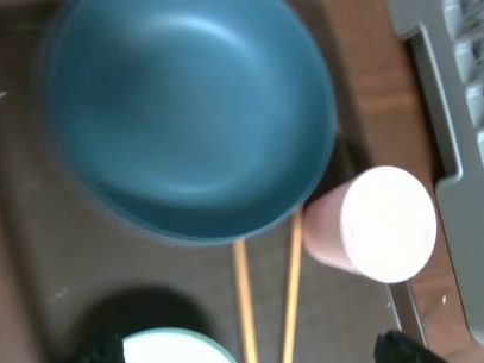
**Question:** If the gripper wants to steer clear of the pale whitish cup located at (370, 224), which way should it move laterally?
[A] left
[B] right
**Answer:** [A] left

**Question:** Determine whether a 0.09 m forward translation of the gripper leaves the fingertips short of the point level with the pale whitish cup.
[A] Yes
[B] No
**Answer:** [A] Yes

